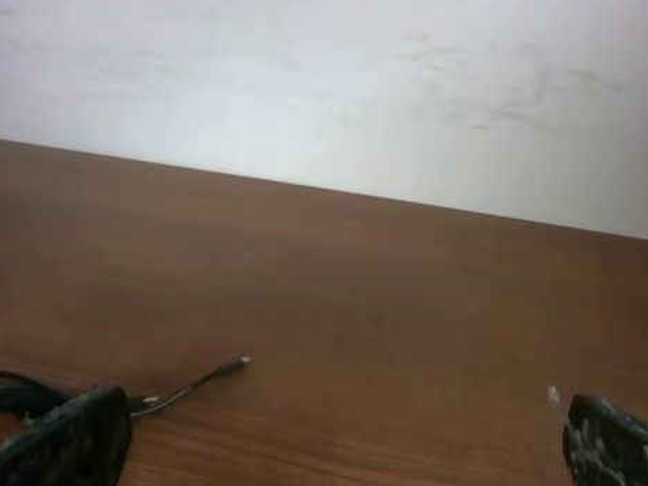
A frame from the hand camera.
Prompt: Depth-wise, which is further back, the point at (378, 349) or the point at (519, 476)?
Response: the point at (378, 349)

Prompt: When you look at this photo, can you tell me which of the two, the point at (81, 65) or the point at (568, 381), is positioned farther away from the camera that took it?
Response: the point at (81, 65)

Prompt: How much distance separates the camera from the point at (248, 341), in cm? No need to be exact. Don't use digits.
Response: thirty-six centimetres

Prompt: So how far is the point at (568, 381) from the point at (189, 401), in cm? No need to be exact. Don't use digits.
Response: twenty-eight centimetres

